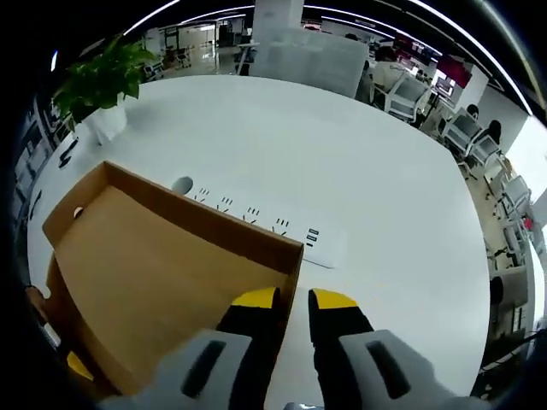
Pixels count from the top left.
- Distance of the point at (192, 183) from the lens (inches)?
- about 10.2 in
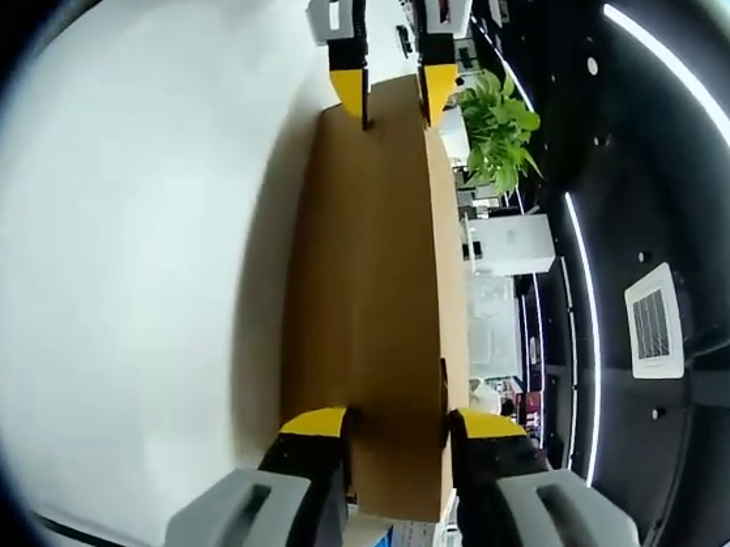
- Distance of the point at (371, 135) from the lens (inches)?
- about 6.9 in
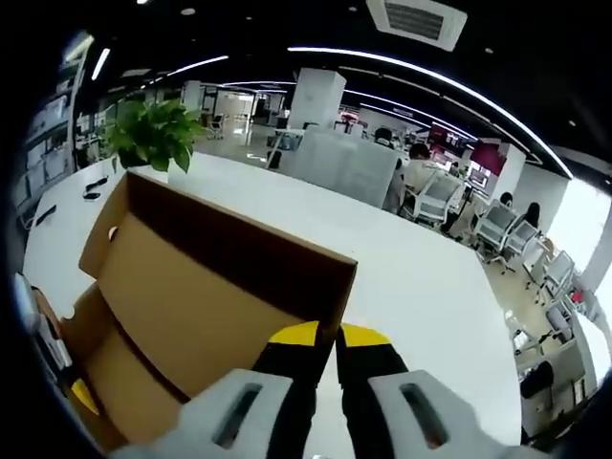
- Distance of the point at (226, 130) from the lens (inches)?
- about 188.4 in
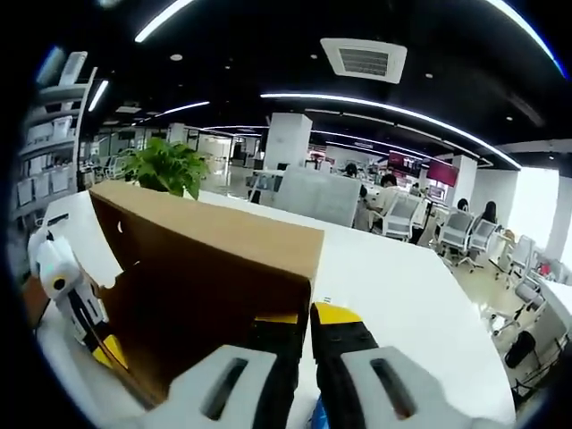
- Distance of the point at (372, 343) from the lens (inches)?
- about 2.6 in
